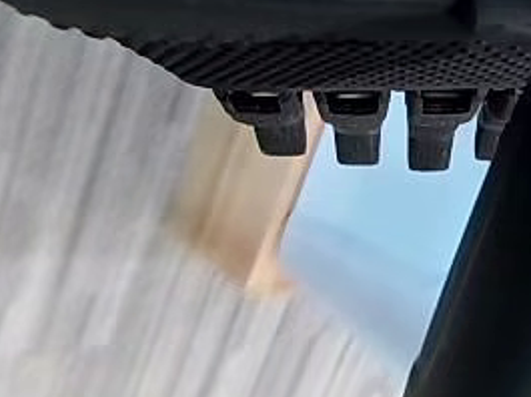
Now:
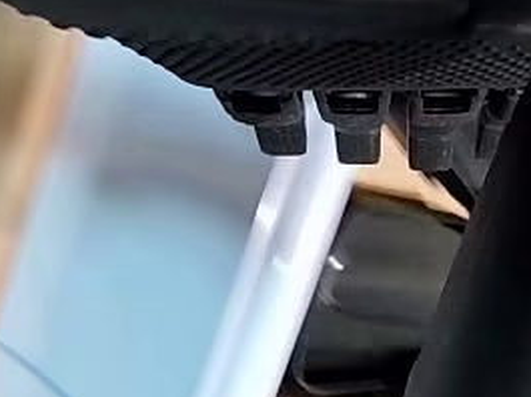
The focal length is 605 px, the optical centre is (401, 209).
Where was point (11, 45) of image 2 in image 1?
out of view
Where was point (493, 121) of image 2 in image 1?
on the gripper
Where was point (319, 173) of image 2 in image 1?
out of view
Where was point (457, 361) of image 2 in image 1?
on the gripper
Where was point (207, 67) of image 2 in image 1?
on the gripper
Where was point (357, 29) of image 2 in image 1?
on the gripper
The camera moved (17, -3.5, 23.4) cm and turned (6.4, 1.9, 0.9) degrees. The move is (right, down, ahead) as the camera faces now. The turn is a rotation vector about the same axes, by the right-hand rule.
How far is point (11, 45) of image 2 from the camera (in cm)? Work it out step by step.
In image 1: out of view, so can't triangulate
Depth by eye: about 51.8 cm
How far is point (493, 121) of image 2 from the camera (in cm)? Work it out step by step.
In image 1: it moves with the camera, so can't triangulate
Depth by eye: about 15.6 cm
